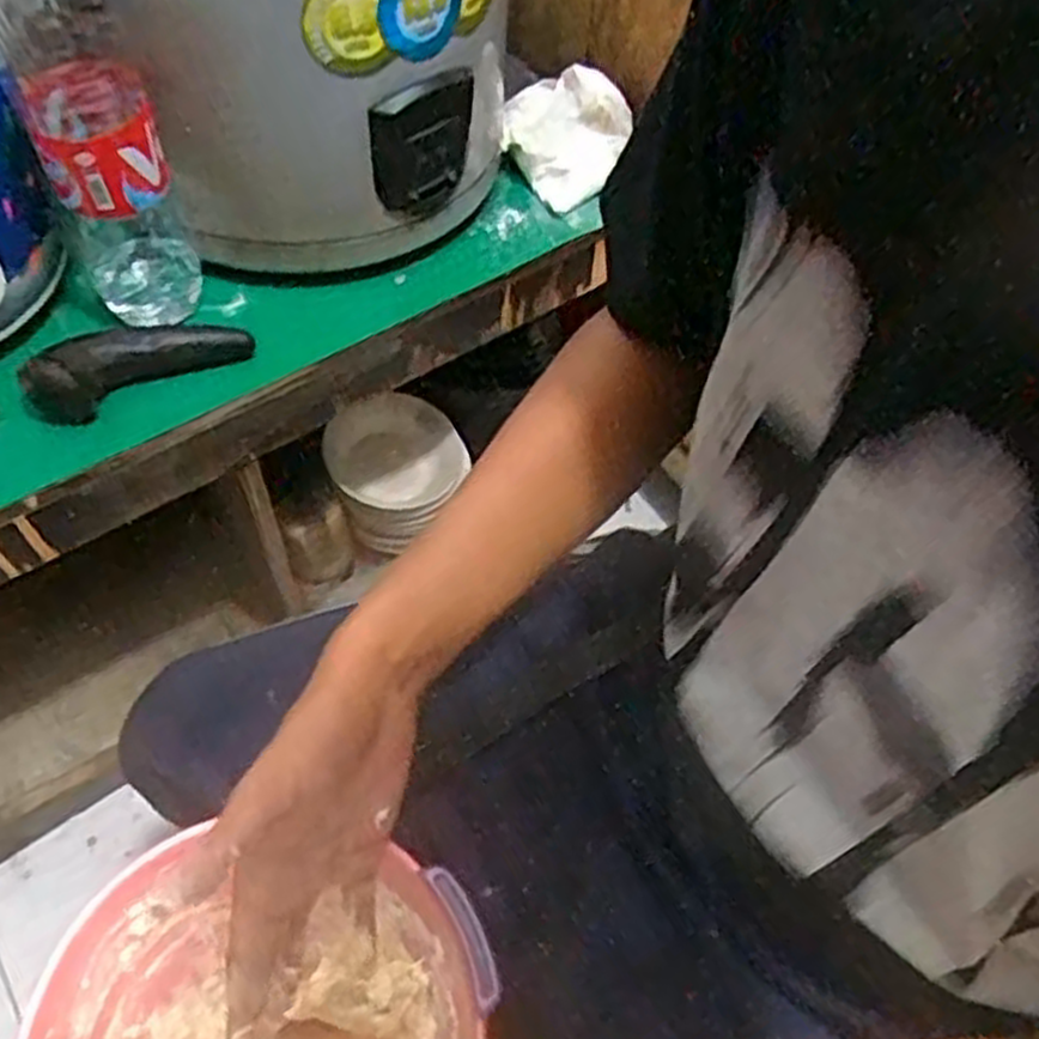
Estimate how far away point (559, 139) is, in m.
0.884
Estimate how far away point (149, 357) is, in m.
0.739
